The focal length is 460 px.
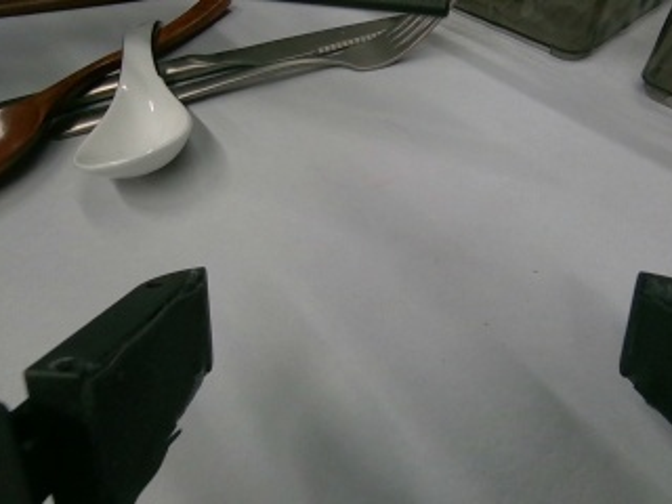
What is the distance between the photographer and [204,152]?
187 mm

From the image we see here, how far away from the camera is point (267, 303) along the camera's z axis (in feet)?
0.456

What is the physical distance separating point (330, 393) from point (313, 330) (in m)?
0.019

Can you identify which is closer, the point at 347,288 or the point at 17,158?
the point at 347,288

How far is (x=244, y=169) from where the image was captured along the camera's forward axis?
17.7cm

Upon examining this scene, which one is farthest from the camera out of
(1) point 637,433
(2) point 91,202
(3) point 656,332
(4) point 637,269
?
(2) point 91,202

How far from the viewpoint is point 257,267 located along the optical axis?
0.148 m

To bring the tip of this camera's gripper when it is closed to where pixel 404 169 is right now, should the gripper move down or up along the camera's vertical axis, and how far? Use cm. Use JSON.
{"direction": "up", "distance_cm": 3.7}

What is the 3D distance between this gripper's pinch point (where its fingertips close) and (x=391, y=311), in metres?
0.022

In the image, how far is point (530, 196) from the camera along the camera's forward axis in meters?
0.148

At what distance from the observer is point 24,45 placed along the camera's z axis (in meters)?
0.267

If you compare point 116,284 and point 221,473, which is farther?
point 116,284

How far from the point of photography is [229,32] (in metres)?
0.245

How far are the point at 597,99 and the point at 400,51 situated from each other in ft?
0.284

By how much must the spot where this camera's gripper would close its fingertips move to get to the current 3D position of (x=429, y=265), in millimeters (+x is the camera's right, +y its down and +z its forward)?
(12, -2, 27)

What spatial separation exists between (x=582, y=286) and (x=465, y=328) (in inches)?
1.45

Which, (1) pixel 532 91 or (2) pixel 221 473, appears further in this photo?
(1) pixel 532 91

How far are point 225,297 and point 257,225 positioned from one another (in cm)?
2.9

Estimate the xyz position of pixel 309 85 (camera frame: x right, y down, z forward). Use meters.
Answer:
(-0.011, -0.074, 0.205)

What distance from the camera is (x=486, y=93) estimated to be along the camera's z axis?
0.604ft

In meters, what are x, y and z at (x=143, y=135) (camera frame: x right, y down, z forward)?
(-0.074, -0.045, 0.181)

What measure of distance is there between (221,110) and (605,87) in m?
0.161

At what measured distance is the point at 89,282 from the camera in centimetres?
15.5

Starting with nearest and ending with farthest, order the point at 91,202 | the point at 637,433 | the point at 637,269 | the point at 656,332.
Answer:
the point at 656,332, the point at 637,433, the point at 637,269, the point at 91,202

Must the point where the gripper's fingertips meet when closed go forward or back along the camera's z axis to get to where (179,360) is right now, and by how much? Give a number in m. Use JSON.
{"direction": "back", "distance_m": 0.036}

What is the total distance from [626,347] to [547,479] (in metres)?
0.039

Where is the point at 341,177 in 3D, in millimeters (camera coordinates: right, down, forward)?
(2, -27, 167)
